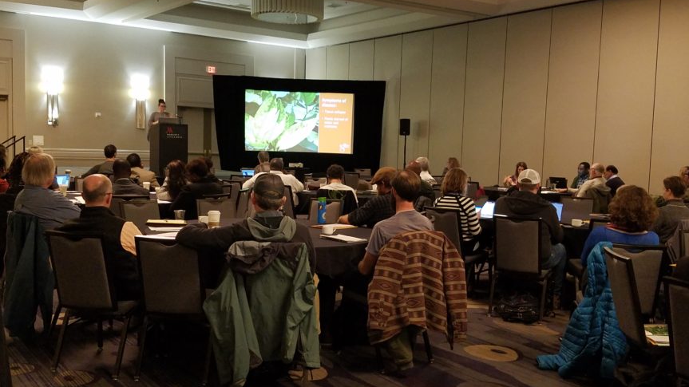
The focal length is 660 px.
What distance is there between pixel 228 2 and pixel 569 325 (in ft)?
41.8

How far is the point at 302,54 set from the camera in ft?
61.1

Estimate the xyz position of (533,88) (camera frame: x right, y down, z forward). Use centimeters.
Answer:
(373, -208, 1306)

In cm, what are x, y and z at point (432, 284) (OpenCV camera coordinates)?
(54, 56, 408)

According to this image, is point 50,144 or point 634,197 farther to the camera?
point 50,144

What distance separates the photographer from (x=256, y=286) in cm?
371

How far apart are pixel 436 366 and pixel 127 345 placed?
2.15 meters

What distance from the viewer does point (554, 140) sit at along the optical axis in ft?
41.6

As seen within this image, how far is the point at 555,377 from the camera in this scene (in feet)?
14.0

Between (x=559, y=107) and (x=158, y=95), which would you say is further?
(x=158, y=95)

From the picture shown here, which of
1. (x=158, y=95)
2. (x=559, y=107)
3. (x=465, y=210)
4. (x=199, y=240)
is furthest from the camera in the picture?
(x=158, y=95)

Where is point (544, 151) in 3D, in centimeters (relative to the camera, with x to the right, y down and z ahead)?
(390, -82, 1288)

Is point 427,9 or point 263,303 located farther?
point 427,9

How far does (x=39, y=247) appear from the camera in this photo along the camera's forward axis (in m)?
4.63

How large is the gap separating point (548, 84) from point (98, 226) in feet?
34.5

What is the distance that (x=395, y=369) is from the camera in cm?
426

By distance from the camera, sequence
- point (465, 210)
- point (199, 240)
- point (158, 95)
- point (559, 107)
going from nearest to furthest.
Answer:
point (199, 240), point (465, 210), point (559, 107), point (158, 95)

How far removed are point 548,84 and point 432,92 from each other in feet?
10.5

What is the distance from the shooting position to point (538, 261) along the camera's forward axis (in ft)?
18.1

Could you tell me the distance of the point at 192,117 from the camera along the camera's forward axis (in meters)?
16.8

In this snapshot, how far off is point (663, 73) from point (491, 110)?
12.1ft

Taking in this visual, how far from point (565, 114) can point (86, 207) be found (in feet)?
33.6

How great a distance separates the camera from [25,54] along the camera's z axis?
1423 cm
